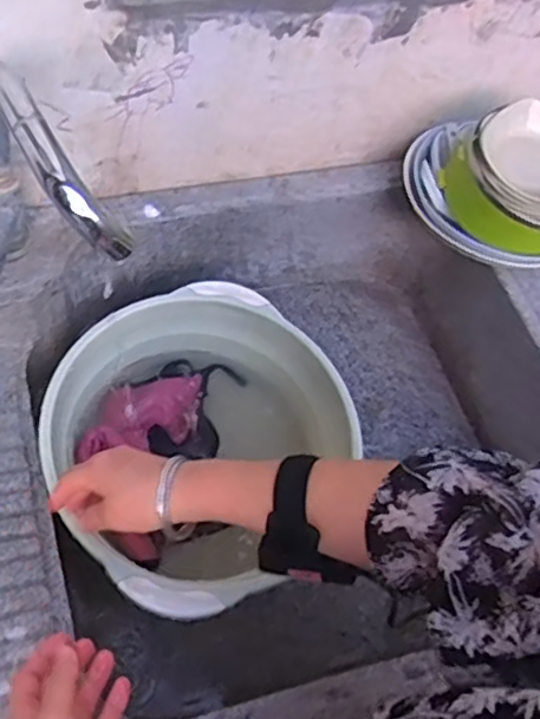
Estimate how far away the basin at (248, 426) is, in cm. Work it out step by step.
Endpoints: (75, 343), (278, 585)
Real size ≈ 31.9 cm
Size in pixels = √((278 - 75)² + (585 - 343)²) = 316 px
Focal length ≈ 700 px
Distance = focal length · real size / size in pixels = 700 · 31.9 / 316 = 70.7 cm
